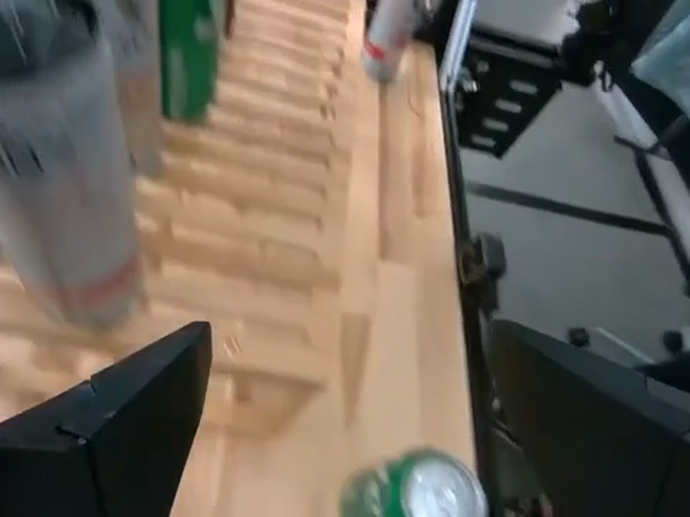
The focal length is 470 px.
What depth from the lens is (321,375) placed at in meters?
0.26

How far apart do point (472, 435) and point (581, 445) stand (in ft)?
1.34

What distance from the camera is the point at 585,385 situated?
0.252 ft

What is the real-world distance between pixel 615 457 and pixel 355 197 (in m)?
0.51

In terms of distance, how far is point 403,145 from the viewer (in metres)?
0.64

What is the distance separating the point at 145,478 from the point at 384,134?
2.020ft

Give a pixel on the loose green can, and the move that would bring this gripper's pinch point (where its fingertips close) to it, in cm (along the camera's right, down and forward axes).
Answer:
(416, 487), offset (4.2, 12.3, 18.2)

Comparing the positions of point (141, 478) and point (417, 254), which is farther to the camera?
point (417, 254)

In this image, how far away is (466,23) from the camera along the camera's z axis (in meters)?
0.67

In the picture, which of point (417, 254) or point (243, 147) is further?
point (417, 254)

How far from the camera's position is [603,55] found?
2.483 feet

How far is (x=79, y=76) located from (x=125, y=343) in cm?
15.5

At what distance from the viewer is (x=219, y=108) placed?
0.34 meters

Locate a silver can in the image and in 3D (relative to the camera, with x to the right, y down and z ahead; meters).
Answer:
(20,144), at (-0.088, -0.031, 0.120)

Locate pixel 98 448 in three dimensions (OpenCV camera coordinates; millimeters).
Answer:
(-32, 25, 58)

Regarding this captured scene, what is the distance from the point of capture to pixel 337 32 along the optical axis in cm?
44.9

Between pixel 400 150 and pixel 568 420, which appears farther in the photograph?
pixel 400 150

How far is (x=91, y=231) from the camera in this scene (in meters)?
0.16

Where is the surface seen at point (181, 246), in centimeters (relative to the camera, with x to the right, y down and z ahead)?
(-9.8, -0.7, 27.5)
